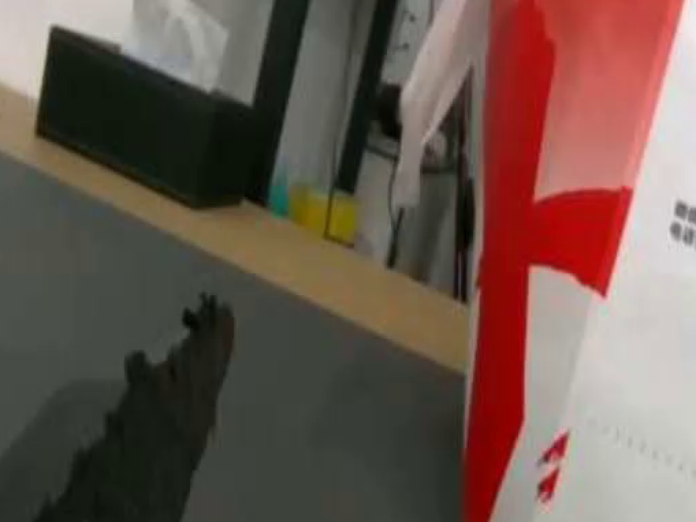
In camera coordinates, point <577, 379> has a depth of 9.5 in.
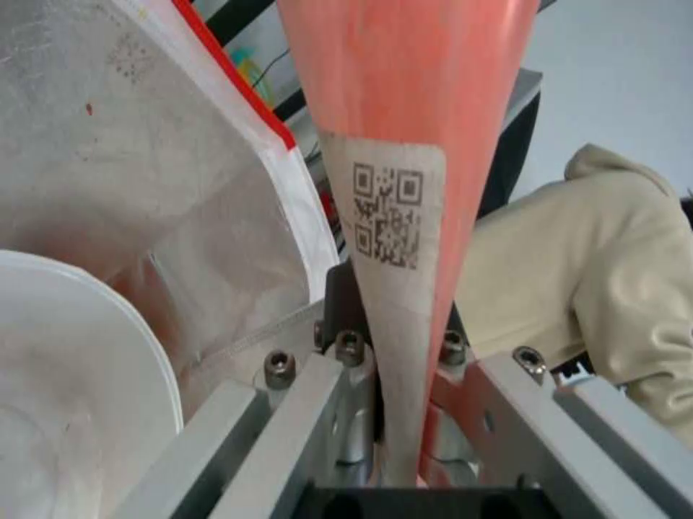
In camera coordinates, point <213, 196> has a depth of 12.1 in.
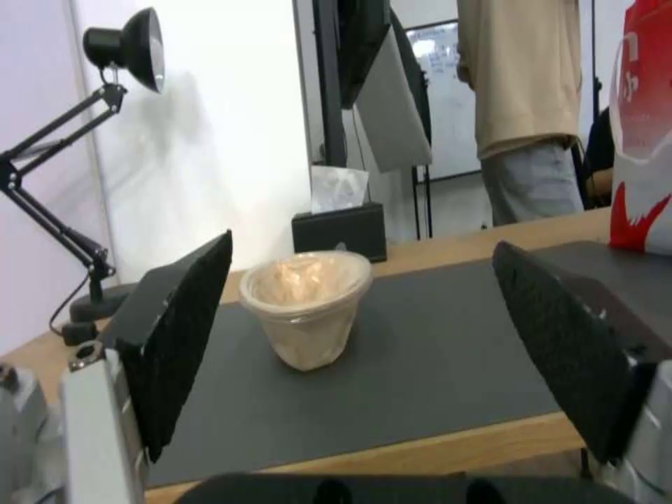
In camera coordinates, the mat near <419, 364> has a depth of 13.6 in.
